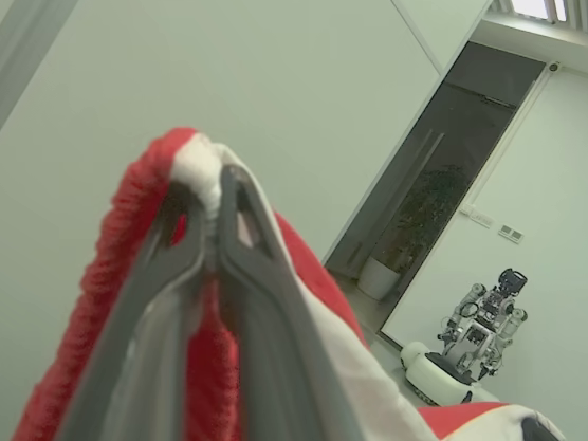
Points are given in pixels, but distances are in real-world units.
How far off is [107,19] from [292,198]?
61.0 centimetres

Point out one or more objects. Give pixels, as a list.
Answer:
- garment [363,392]

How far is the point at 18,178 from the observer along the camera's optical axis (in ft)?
2.17

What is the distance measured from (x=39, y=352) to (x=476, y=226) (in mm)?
3715

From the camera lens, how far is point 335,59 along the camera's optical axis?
1.05 metres

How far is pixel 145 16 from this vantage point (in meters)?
0.69

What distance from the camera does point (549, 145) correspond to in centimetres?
398.7

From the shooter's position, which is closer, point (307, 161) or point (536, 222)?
point (307, 161)

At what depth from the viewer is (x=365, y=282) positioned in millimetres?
4888

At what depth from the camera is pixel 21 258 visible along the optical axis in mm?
725

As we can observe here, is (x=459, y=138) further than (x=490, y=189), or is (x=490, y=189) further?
(x=459, y=138)

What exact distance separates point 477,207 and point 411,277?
2.616 ft

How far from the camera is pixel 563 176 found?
3878 millimetres

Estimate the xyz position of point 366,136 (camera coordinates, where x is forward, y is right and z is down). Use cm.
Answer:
(127.0, 17.0, -20.1)

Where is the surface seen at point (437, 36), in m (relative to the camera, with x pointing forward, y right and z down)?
(1.312, 0.352, -0.456)

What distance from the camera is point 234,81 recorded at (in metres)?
0.87

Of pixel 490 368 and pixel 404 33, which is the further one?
pixel 490 368

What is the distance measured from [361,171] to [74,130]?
2.607ft
